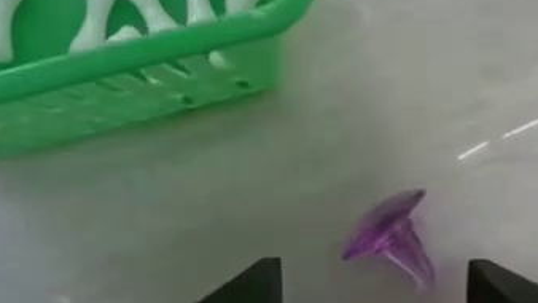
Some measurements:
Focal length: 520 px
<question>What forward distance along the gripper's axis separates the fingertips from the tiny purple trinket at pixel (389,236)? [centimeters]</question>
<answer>About 1.8 centimeters.</answer>
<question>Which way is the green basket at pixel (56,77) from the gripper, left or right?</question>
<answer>Left.</answer>
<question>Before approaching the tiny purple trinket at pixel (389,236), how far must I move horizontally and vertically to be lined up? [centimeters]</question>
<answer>Right by 0.4 centimeters / up by 0.2 centimeters.</answer>
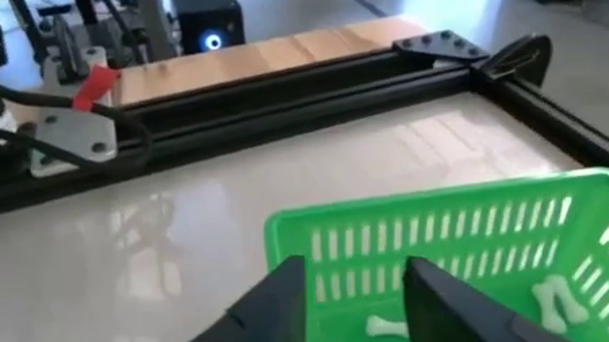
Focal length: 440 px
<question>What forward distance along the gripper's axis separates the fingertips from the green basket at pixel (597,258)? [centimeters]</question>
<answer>About 7.5 centimeters.</answer>
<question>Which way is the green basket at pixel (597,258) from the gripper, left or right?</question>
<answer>Right.</answer>
